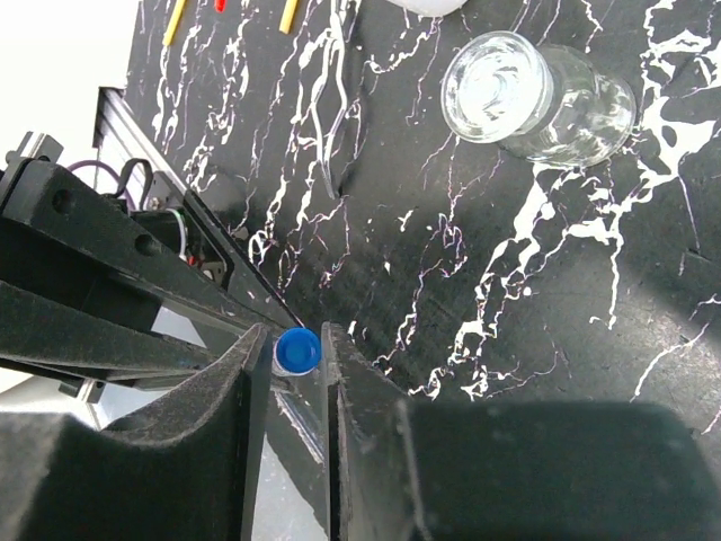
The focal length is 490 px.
Out of the point at (599, 395) and the point at (28, 315), closest to the camera is the point at (28, 315).
When the blue cap @ (299, 349) and the point at (185, 176) are compared by distance to the camera, the closer is the blue cap @ (299, 349).
The depth of the point at (207, 171) exceeds that of the point at (584, 295) by 24.8 centimetres.
Straight-line distance, the blue cap @ (299, 349) to the point at (28, 315): 9.0 centimetres.
Given the point at (490, 222) and the point at (646, 32), the farther one from the lens is the point at (490, 222).
